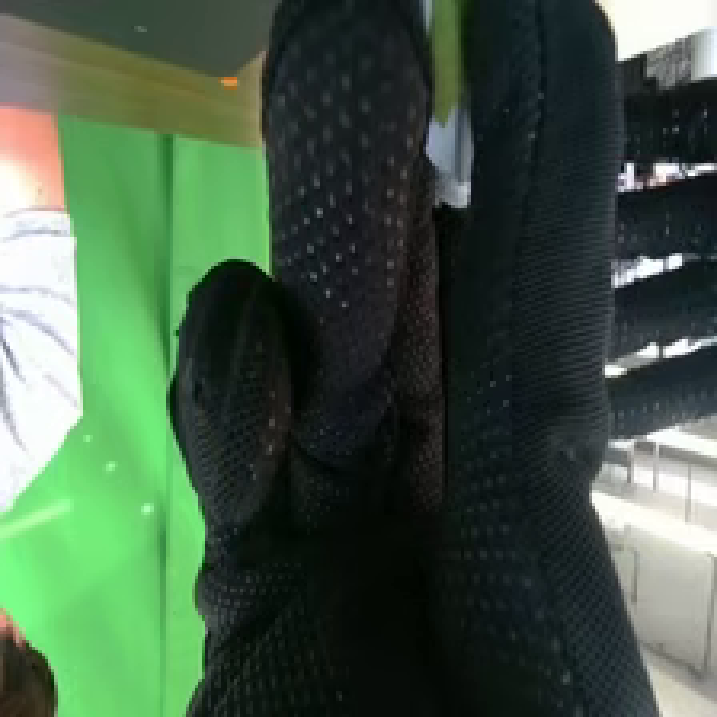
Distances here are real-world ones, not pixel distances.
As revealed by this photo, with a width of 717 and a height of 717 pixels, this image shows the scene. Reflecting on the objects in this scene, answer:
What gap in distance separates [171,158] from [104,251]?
235 millimetres

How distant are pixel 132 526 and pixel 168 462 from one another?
0.414 feet

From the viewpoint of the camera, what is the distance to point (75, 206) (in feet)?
2.946

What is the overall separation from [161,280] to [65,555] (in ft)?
1.506

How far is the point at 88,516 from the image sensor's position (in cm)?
89.5

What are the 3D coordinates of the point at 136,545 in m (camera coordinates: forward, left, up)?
(0.969, 0.611, -0.289)

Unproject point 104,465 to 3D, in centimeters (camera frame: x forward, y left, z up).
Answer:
(92.5, 66.7, -16.0)

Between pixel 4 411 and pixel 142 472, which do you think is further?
pixel 142 472

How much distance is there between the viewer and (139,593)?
3.192ft

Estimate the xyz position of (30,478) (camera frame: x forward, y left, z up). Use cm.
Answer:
(50.5, 46.8, -9.8)

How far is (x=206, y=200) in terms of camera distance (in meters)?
1.105

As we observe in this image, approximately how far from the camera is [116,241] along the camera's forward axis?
0.968m

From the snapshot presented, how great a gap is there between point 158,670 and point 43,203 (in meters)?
0.845

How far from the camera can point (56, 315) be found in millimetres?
472

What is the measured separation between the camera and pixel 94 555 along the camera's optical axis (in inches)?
35.53

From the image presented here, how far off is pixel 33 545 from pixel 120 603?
0.676 ft

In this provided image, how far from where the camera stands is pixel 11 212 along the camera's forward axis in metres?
0.436

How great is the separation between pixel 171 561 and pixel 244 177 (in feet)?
2.250

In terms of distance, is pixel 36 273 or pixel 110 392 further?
pixel 110 392

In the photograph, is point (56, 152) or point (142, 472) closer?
point (56, 152)

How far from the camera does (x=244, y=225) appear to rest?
118.7 cm
